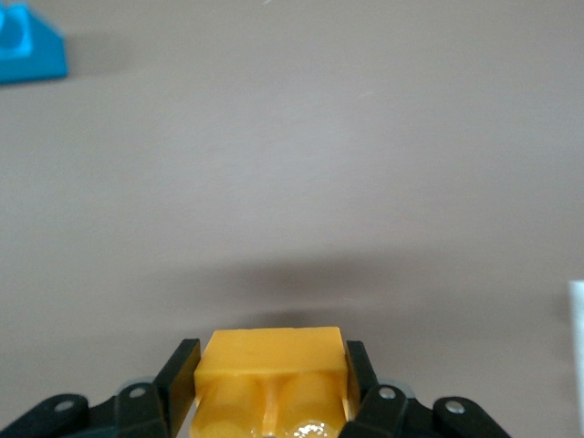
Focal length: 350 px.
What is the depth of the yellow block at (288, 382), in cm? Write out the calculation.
True size ~ 6.0 cm
Endpoints: (195, 382), (346, 382)
Apparent size = 346 - 195 = 151 px
Distance = focal length * true size / apparent size = 350 * 6.0 / 151 = 13.9 cm
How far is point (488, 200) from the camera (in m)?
0.269
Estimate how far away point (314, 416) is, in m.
0.122
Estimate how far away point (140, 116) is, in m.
0.262
